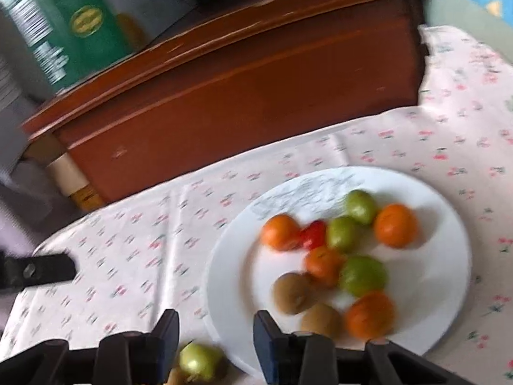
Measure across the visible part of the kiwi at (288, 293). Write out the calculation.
Real size ≈ 2.7 cm
Opposite edges: (273, 299), (311, 287)
Apparent size = sqrt((311 - 273)^2 + (299 - 287)^2) = 40 px
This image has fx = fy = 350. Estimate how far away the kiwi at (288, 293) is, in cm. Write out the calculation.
Depth = focal length * real size / apparent size = 350 * 2.7 / 40 = 23.6 cm
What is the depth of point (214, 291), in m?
0.28
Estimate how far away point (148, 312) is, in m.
0.31
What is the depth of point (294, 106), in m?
0.37
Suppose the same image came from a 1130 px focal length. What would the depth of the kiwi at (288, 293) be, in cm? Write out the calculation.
Depth = focal length * real size / apparent size = 1130 * 2.7 / 40 = 76.3 cm
